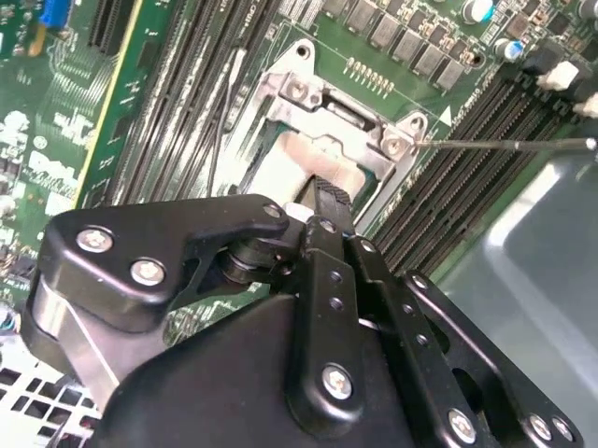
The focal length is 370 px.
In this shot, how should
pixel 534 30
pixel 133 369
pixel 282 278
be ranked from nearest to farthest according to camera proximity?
pixel 133 369, pixel 282 278, pixel 534 30

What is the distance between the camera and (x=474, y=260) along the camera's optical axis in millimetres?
185

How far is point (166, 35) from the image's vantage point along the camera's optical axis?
0.460ft

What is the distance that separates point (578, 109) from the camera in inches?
5.62

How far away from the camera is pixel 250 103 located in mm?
154

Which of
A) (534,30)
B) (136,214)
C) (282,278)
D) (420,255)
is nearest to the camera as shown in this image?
(136,214)

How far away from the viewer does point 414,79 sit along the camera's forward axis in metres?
0.15

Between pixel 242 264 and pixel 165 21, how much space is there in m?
0.09

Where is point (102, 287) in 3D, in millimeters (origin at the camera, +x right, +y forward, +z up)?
(-35, 65, -12)

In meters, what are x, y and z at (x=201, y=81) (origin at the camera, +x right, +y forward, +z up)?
(-0.039, 0.149, 0.056)

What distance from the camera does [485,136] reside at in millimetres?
160

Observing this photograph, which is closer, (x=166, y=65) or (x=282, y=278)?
(x=282, y=278)

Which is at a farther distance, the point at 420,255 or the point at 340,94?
the point at 420,255

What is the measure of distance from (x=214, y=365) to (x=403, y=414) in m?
0.04

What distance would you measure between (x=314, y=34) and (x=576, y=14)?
0.329 ft

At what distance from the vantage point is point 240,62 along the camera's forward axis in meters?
0.15

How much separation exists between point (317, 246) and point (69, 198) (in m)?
0.13

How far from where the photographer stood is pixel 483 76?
150 millimetres

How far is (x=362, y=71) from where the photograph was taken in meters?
0.15

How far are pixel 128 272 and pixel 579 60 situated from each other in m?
0.18

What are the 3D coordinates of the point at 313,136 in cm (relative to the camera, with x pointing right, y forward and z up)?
(0.7, 15.4, 3.5)

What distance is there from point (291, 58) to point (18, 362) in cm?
25.9

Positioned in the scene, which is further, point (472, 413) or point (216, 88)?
point (216, 88)
